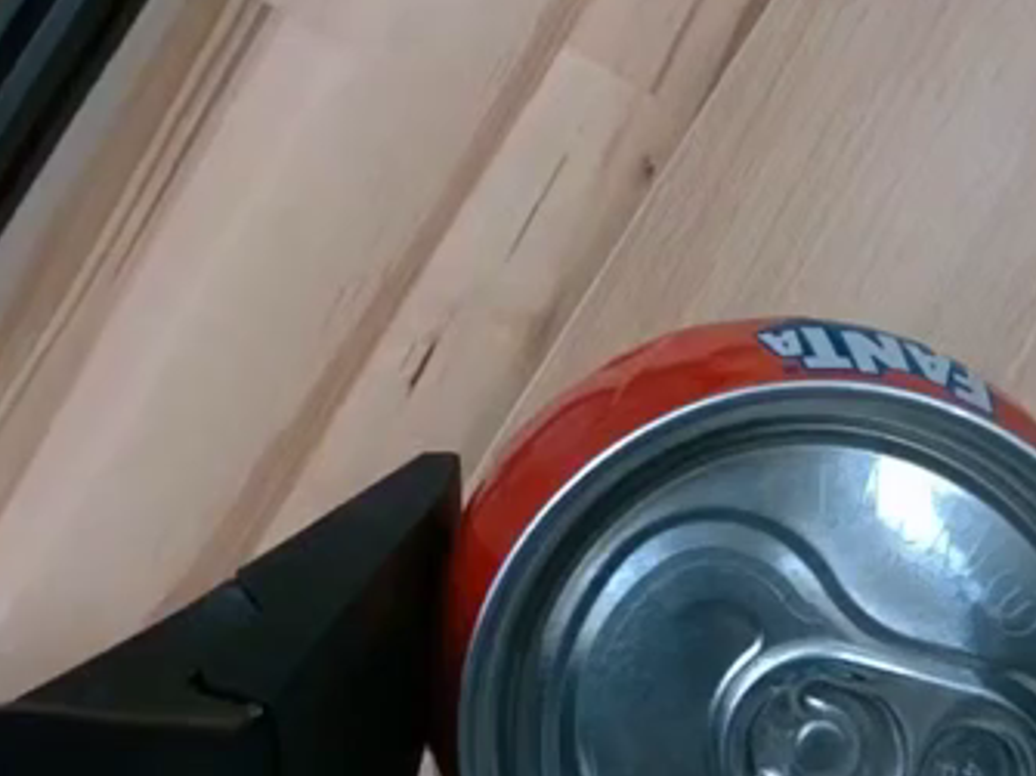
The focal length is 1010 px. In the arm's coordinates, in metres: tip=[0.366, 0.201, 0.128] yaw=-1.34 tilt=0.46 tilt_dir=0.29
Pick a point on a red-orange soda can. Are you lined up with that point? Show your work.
Red-orange soda can: at (811, 629)
Going straight down, the gripper lands at: (708, 501)
Offset right in the image ≈ 0.004 m
Offset up in the image ≈ -0.007 m
Image right, in the arm's axes = (cos(yaw), sin(yaw)) = (cos(-1.34), sin(-1.34)) = (0.229, -0.973)
Image up, in the arm's axes = (-sin(yaw), cos(yaw)) = (0.973, 0.229)
Move = offset right * image right + offset up * image up = 0.004 * (0.229, -0.973) + (-0.007) * (0.973, 0.229) = (-0.006, -0.005) m
Target = tip + move = (0.366, 0.201) + (-0.006, -0.005) = (0.360, 0.196) m
Distance to move = sqrt((-0.006)^2 + (-0.005)^2) = 0.008 m
Lined up (within 0.02 m)? 0.008 < 0.02, so yes
